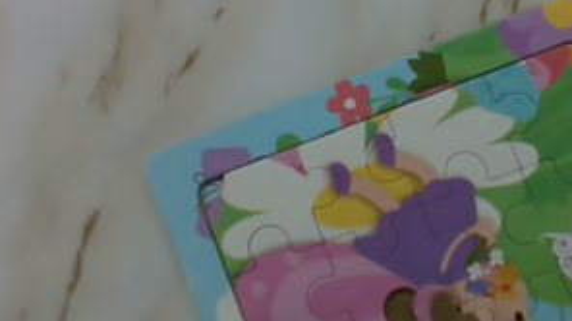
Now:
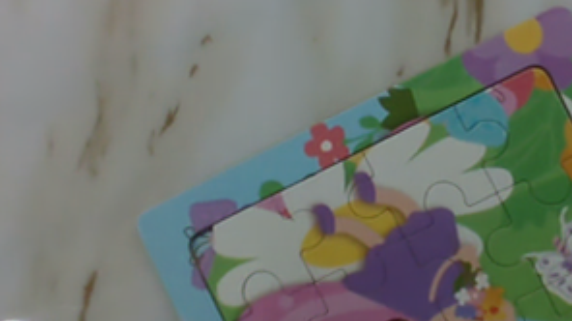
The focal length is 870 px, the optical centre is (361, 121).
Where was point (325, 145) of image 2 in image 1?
[348, 103]
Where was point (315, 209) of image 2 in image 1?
[332, 168]
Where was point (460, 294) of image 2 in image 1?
[473, 269]
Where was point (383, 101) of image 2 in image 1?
[412, 63]
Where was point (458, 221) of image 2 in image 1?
[478, 193]
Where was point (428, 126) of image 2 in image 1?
[455, 93]
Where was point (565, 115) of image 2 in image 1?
out of view
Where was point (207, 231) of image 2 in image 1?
[218, 179]
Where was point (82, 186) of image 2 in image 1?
[91, 122]
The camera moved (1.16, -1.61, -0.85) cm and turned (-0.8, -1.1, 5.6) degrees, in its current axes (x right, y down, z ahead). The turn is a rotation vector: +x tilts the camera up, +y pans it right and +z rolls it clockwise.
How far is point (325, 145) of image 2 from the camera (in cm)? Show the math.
In image 1: (348, 103)
Lens distortion: small
Without the rotation = (348, 103) rotated by (0.8, 1.1, -5.6) degrees = (362, 91)
Disparity in y = 91 - 145 = -54 px
Pixels from centre = 91 - 121 = -30 px
Depth = (focal length × move down - pixels from centre × move ahead) / disparity = (870 × (-1.61) - (-30) × (-0.85)) / (-54) = (-1400.7 - 25.5) / (-54) = -1426.2 / (-54) = 26.4 cm
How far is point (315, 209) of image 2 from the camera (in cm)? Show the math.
In image 1: (332, 168)
Lens distortion: small
Without the rotation = (332, 168) rotated by (0.8, 1.1, -5.6) degrees = (353, 158)
Disparity in y = 158 - 209 = -51 px
Pixels from centre = 158 - 121 = 37 px
Depth = (focal length × move down - pixels from centre × move ahead) / disparity = (870 × (-1.61) - 37 × (-0.85)) / (-51) = (-1400.7 - (-31.45)) / (-51) = -1369.25 / (-51) = 26.8 cm
